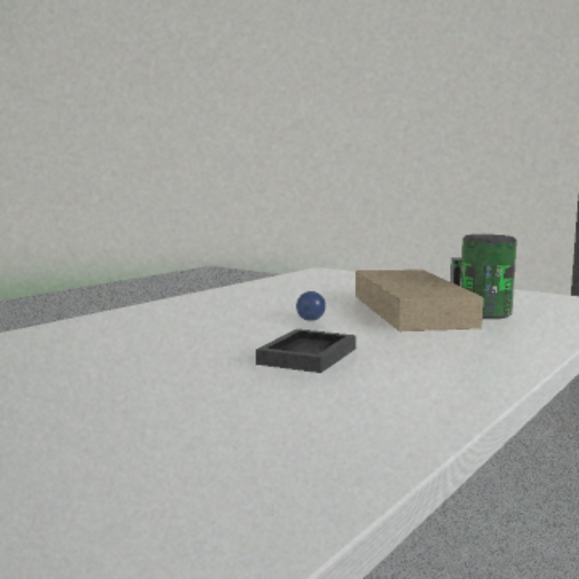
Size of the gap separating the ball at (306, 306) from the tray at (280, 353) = 95 millimeters
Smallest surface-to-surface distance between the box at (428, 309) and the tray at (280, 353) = 103 millimeters
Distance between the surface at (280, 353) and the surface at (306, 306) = 202 millimeters
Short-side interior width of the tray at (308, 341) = 57 millimeters
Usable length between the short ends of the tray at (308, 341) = 85 millimeters
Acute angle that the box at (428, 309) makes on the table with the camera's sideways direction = 82 deg
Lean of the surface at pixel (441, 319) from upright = 0 deg
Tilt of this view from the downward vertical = 80 deg
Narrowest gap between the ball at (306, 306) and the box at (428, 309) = 79 millimeters
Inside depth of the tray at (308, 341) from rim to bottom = 8 millimeters
